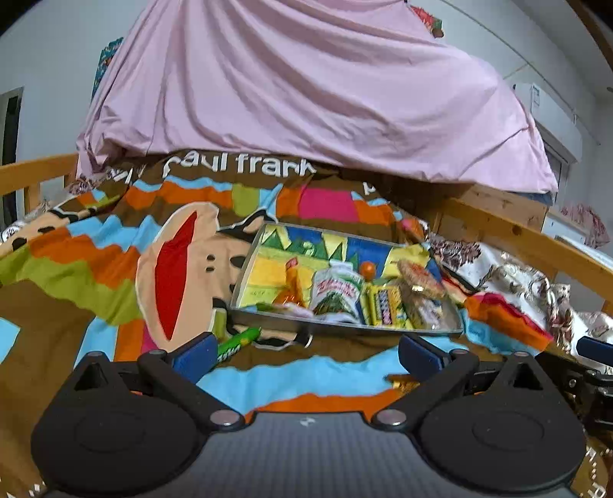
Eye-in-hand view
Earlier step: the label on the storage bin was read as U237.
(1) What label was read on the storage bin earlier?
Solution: U237
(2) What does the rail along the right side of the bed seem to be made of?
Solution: Wood
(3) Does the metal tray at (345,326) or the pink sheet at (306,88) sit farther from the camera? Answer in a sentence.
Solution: The pink sheet is further.
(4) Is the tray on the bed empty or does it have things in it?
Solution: It has things in it
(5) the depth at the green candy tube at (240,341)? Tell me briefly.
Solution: Around 32.8 cm.
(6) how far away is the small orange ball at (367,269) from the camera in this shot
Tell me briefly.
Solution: About 50.8 cm from the camera.
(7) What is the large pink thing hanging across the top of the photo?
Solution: A pink sheet
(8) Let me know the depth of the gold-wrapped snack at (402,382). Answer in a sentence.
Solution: I'd say 31.7 cm.
